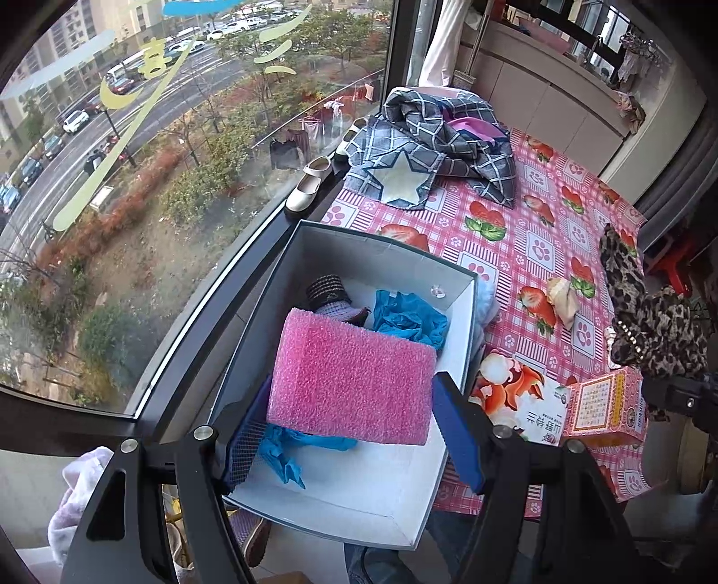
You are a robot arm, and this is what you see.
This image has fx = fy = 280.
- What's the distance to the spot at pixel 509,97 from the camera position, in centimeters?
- 108.6 cm
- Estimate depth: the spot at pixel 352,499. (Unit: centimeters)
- 26.0 cm
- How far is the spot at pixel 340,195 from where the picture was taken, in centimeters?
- 43.1 cm
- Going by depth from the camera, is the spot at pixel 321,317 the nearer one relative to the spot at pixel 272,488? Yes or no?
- yes
